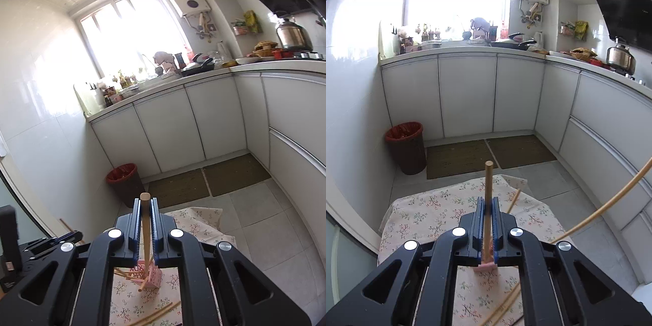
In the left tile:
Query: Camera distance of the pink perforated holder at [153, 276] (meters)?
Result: About 0.373m
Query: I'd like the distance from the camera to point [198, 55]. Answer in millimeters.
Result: About 1054mm
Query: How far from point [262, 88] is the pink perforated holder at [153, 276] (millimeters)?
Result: About 999mm
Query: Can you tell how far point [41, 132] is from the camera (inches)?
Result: About 25.3in
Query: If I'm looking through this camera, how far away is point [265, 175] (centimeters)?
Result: About 98.9cm
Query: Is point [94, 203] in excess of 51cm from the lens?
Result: Yes
